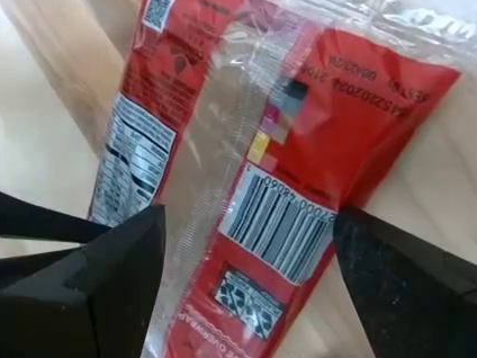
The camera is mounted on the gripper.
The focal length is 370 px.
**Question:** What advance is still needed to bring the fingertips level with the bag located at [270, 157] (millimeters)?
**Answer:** 10 millimeters.

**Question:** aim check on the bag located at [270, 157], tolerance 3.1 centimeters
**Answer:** Yes.

